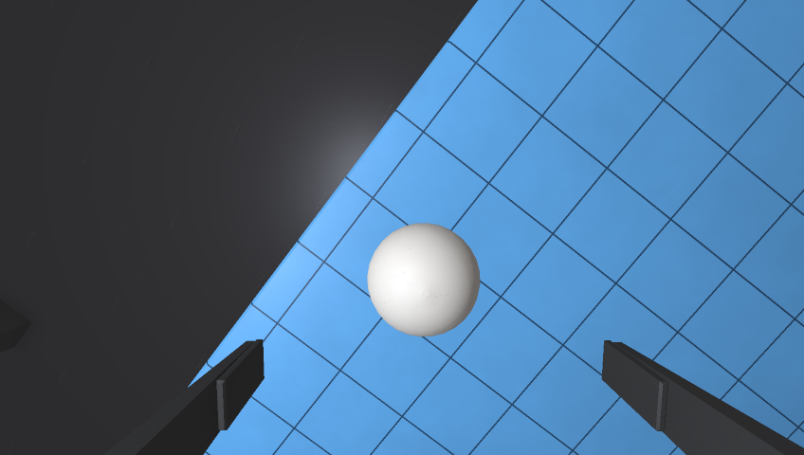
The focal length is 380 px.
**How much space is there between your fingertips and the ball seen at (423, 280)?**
0.084 m

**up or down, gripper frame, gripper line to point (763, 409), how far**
0.103 m down

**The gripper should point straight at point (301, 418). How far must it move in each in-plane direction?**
0.080 m left, 0.114 m down

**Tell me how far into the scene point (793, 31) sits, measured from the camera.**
0.241 m

